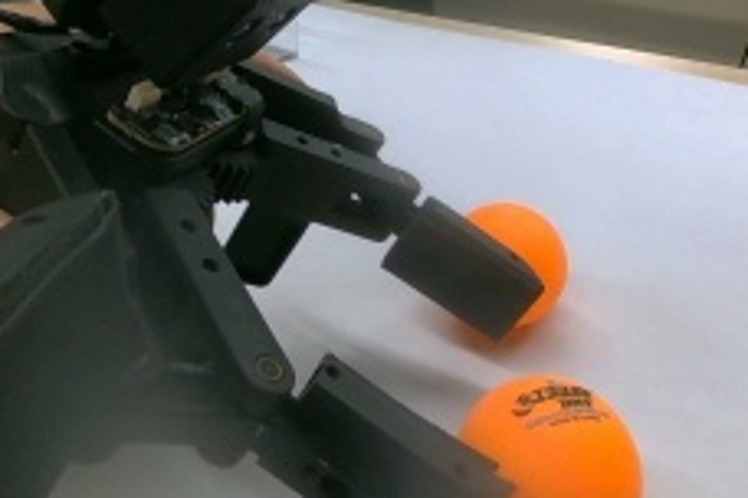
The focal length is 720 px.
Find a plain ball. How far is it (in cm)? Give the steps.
Pixel: (526, 247)
Edges: (505, 201), (550, 310)
Size in the image = sqrt((550 - 505)^2 + (310 - 201)^2) = 118 px
True size: about 3.6 cm
Depth = focal length * true size / size in the image = 720 * 3.6 / 118 = 22.0 cm
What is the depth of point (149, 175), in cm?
14.2
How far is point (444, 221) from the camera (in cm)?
19.2
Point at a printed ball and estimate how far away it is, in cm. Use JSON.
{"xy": [552, 460], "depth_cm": 13.6}
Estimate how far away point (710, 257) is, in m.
0.264
